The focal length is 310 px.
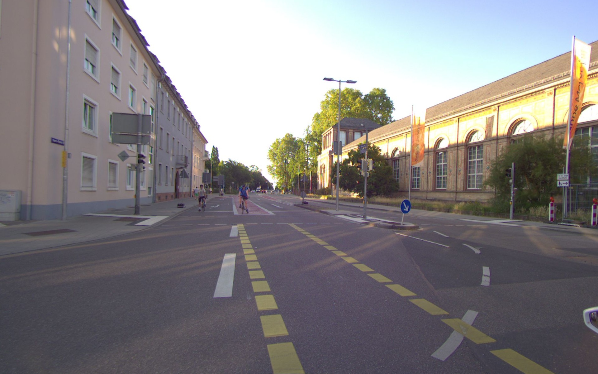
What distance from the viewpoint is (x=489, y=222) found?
659 inches

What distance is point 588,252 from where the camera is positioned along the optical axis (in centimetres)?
816

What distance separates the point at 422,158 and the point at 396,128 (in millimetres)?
8202

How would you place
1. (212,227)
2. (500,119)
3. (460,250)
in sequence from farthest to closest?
1. (500,119)
2. (212,227)
3. (460,250)

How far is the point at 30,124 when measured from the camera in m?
11.4

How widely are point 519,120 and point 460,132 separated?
21.4 feet

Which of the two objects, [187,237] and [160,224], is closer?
[187,237]

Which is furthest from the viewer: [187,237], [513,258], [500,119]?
[500,119]

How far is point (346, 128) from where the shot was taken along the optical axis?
73344mm

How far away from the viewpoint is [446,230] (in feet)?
38.8

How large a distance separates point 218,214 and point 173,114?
981 inches

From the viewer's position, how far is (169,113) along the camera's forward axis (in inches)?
1339

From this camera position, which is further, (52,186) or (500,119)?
(500,119)

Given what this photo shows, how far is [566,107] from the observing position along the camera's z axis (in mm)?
17458

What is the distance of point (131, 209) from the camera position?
16934mm

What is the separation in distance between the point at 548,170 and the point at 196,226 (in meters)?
20.9

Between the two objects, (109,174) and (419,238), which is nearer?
(419,238)

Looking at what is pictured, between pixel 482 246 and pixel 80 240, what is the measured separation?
35.7 feet

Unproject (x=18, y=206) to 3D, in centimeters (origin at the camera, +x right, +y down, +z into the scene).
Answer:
(-1047, 62, 1134)

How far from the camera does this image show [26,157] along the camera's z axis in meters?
11.3

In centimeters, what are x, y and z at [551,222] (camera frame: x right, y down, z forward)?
(1338, 169, 1642)

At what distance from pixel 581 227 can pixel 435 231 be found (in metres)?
8.83

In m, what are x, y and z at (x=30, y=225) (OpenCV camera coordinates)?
(-8.73, 1.11, 9.91)
